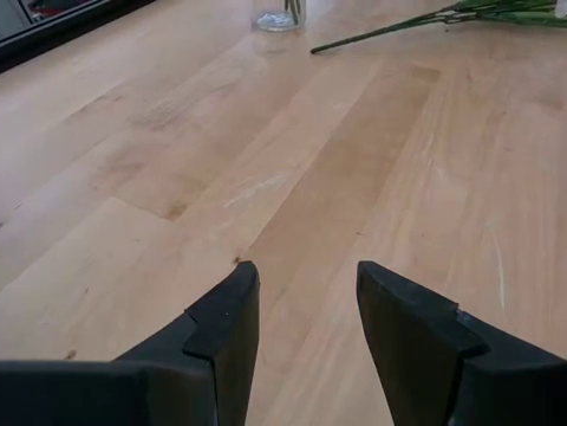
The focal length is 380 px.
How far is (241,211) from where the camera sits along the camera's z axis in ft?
0.718

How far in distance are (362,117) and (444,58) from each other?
0.133 m

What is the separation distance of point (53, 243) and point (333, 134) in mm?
189

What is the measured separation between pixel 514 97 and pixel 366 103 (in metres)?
0.118

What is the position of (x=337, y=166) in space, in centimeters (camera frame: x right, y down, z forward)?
(3.4, -3.0, 24.8)

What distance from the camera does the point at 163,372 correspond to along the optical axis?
0.040 m

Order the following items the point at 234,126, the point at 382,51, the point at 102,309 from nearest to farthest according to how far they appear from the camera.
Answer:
the point at 102,309, the point at 234,126, the point at 382,51

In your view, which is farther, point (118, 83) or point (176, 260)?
point (118, 83)

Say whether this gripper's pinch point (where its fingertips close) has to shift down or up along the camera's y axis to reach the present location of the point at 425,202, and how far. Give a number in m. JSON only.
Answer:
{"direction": "up", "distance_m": 0.026}

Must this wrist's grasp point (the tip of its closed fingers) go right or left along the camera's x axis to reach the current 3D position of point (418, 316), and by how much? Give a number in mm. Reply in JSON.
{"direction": "right", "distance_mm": 19}

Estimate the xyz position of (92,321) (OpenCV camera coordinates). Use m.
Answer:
(-0.087, 0.049, 0.170)

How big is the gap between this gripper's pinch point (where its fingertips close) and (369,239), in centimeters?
10.3

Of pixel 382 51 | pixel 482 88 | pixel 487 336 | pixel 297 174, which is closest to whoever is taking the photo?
pixel 487 336

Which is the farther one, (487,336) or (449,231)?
(449,231)

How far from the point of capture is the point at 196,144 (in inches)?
10.32

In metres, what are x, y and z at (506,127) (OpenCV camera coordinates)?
(0.160, -0.061, 0.279)

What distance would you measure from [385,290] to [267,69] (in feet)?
0.972

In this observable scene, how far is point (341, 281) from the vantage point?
0.613ft

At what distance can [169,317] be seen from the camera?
17.2cm

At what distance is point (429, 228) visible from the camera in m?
0.211

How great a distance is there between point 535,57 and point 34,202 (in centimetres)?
42.3

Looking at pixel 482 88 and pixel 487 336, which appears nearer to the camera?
pixel 487 336

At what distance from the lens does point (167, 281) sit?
185mm

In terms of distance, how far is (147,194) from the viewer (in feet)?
0.746

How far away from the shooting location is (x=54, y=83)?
32.3 cm

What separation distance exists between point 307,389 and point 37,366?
0.438 feet

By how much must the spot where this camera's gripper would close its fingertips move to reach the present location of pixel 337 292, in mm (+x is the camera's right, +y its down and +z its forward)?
(19, 18, 73)
